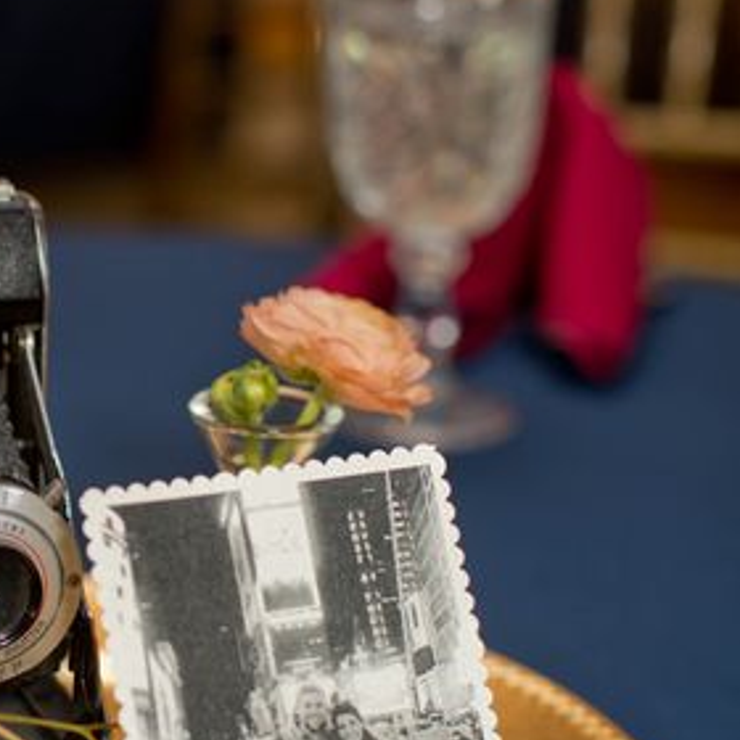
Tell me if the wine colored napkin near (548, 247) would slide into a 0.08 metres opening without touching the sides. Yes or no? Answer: No.
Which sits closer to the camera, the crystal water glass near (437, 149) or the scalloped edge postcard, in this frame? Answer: The scalloped edge postcard.
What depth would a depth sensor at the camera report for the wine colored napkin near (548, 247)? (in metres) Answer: Around 1.38 metres.
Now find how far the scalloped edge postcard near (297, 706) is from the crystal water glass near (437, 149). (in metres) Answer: Around 0.47 metres.
